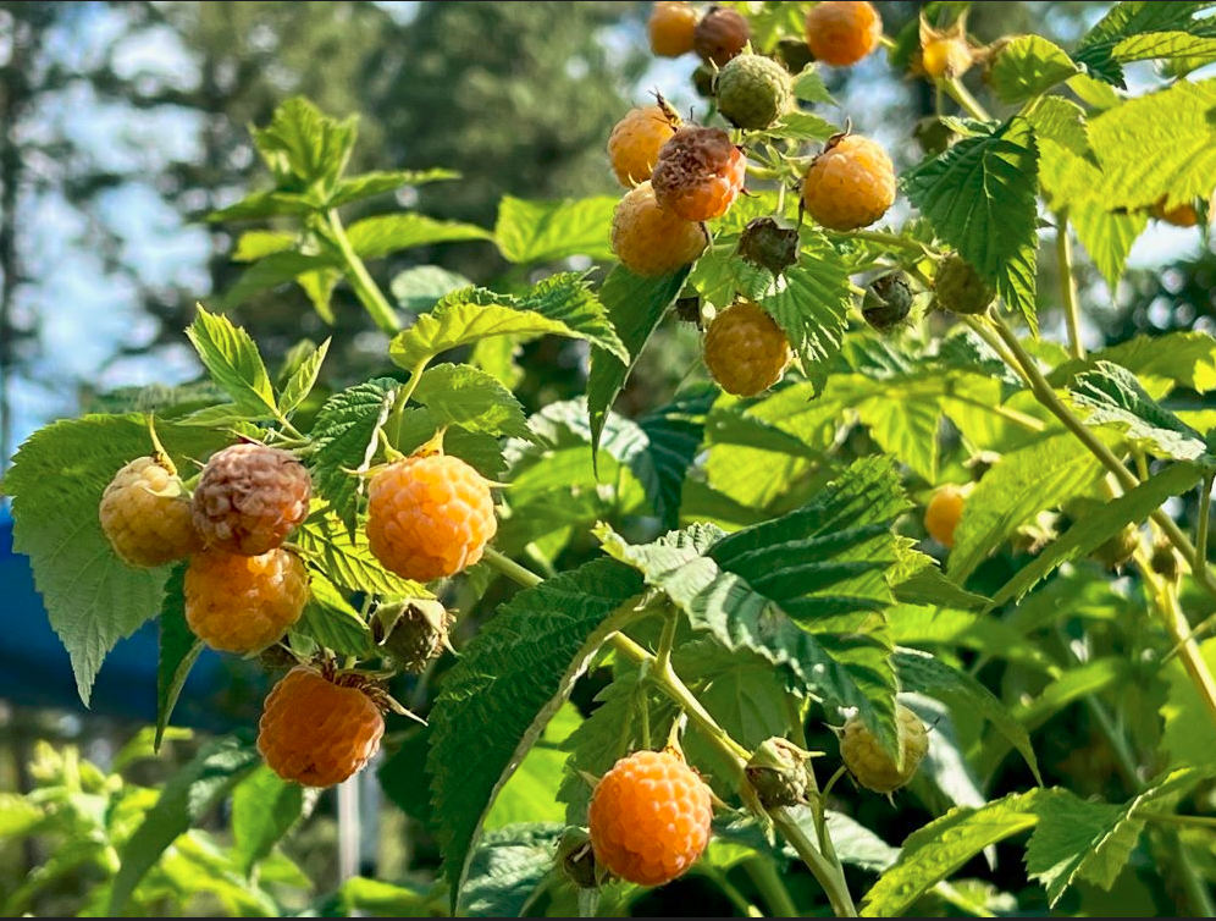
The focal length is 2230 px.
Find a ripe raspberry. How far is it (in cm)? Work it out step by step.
Position in the image: (650, 817)
Edge pixels: (634, 882), (665, 751)
Size in pixels = √((665 − 634)² + (882 − 751)²) = 135 px
Real size ≈ 1.9 cm
Distance = focal length × real size / size in pixels = 2230 × 1.9 / 135 = 31.4 cm
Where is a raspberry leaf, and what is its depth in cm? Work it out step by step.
Position in the image: (513, 694)
Edge pixels: (445, 872), (598, 560)
Size in pixels = √((598 − 445)² + (872 − 560)²) = 347 px
Real size ≈ 4.9 cm
Distance = focal length × real size / size in pixels = 2230 × 4.9 / 347 = 31.5 cm
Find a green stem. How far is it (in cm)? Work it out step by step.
Position in the image: (1068, 286)
Edge pixels: (1060, 213), (1078, 358)
Size in pixels = √((1078 − 1060)² + (358 − 213)²) = 146 px
Real size ≈ 2.9 cm
Distance = focal length × real size / size in pixels = 2230 × 2.9 / 146 = 44.3 cm
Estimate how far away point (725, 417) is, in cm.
47.1
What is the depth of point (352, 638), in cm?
33.9
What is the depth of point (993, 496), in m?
0.42
